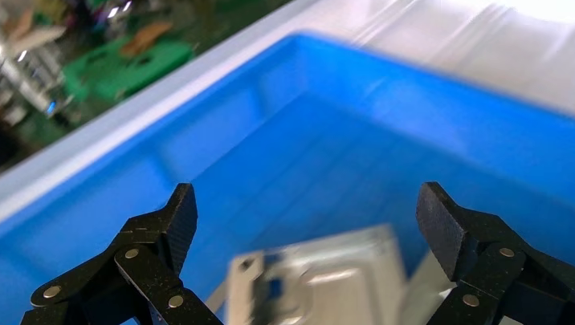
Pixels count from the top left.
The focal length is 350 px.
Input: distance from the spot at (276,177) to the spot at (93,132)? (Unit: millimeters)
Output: 255 mm
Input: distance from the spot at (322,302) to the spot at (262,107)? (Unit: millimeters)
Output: 211 mm
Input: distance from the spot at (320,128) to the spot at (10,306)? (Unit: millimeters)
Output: 309 mm
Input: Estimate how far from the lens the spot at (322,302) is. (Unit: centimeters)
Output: 24.1 cm
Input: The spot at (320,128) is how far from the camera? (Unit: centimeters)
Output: 36.8 cm
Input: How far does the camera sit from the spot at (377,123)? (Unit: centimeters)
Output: 36.5 cm
